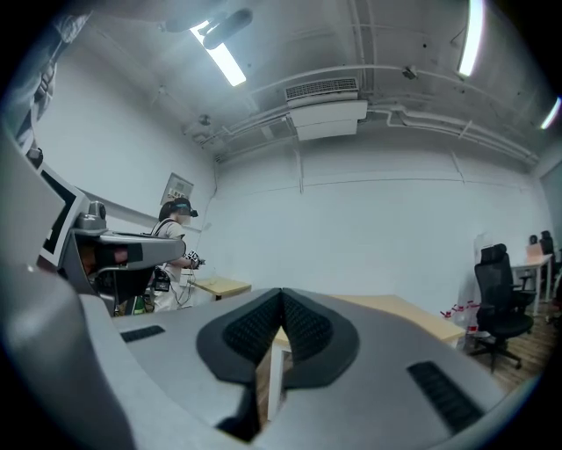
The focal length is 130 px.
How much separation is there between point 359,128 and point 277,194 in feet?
4.952

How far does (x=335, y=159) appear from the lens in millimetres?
1505

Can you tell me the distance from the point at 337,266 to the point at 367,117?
76.59 inches

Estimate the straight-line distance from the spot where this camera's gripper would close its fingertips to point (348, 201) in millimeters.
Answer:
1478

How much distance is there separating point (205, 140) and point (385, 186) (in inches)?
103.41

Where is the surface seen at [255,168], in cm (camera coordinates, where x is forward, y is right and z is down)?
(190.4, -42.0, -85.8)

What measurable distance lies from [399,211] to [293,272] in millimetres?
1327

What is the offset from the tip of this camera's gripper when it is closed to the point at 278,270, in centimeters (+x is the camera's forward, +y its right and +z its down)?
(136.8, -3.8, 46.9)

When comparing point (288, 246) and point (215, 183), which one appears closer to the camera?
point (288, 246)

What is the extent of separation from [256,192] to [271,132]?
954mm

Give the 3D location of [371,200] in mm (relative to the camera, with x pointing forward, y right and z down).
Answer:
(1272, 955, -259)

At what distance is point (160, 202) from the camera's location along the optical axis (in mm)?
1342

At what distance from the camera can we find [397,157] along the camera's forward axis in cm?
122.6

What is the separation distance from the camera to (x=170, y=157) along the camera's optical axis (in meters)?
1.392

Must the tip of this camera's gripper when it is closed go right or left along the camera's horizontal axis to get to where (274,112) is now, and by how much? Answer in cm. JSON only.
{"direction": "left", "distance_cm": 9.9}

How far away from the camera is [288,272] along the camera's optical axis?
1.433 m

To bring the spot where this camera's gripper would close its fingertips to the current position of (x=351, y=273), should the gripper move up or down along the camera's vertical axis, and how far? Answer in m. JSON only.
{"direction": "down", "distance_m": 0.442}

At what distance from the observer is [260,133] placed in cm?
181.3

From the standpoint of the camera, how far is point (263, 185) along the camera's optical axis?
1.779 metres

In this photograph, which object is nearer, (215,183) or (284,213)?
(284,213)

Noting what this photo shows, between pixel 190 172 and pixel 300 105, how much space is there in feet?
5.821

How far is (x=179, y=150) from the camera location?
1495 millimetres

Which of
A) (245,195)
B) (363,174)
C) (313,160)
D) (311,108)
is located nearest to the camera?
(311,108)

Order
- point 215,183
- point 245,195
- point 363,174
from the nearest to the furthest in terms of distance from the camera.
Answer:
point 363,174 < point 245,195 < point 215,183

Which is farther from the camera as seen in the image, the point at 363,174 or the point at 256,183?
the point at 256,183

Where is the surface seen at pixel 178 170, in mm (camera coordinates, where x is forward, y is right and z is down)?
(1533, -1487, -783)

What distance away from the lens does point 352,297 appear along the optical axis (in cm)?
110.4
